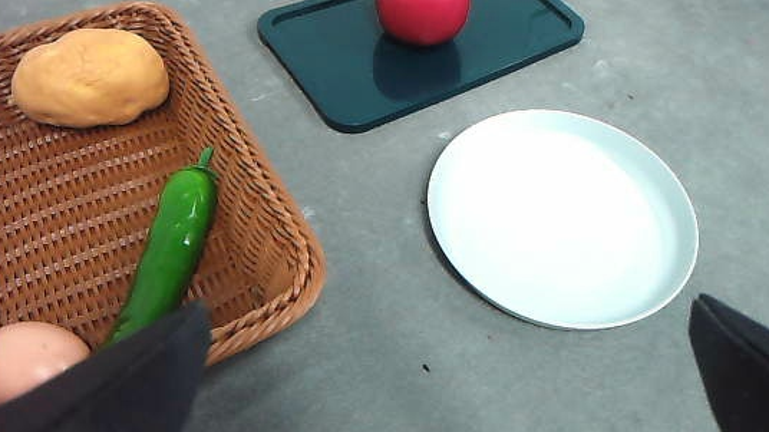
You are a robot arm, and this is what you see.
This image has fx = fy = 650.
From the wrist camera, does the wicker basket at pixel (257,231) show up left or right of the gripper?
left
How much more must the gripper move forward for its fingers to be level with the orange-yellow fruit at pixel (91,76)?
30.8 centimeters
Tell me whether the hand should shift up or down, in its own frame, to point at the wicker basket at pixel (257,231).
down
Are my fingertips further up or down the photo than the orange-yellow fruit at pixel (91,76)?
down
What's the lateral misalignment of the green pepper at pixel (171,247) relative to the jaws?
16.2 centimeters to the left
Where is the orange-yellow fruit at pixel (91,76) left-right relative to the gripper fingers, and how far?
23.3 centimeters to the left
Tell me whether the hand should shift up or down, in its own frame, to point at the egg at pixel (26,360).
down
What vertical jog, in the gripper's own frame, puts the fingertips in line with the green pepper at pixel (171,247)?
10.8 centimeters down
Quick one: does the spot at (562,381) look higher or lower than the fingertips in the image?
lower
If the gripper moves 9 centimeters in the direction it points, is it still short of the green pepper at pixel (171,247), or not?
yes
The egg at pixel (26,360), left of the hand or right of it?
left
